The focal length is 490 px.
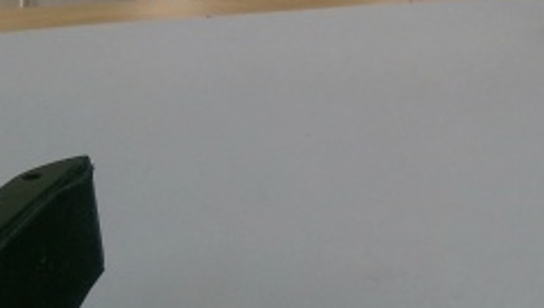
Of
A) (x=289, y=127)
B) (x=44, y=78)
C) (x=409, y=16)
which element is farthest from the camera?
(x=409, y=16)

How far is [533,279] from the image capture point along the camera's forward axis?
0.683 feet

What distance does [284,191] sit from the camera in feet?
0.80

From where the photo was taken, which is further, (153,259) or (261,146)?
(261,146)

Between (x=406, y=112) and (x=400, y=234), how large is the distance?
0.364 ft

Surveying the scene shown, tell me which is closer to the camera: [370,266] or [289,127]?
[370,266]

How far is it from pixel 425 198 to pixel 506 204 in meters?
0.04

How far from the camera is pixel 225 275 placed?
200 mm

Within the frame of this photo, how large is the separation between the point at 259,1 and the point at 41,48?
0.23 metres

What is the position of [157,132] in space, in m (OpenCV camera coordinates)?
(-0.063, -0.012, 0.274)

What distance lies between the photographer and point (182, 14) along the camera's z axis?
1.514 feet

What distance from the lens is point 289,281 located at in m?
0.20

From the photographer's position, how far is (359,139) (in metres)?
0.28

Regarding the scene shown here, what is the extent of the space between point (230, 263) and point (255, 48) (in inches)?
8.04

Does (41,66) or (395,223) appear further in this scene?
(41,66)

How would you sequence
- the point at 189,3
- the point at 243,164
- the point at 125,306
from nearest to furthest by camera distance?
the point at 125,306 < the point at 243,164 < the point at 189,3

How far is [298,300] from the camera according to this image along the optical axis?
19.2 cm

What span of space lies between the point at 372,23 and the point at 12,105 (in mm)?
284

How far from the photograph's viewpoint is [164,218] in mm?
223

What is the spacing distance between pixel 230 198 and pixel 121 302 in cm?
7.1

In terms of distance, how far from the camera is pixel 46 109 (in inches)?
11.22

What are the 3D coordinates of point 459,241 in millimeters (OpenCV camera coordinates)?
(87, 40, 223)

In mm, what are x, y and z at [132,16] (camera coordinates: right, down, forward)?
(-124, -123, 449)
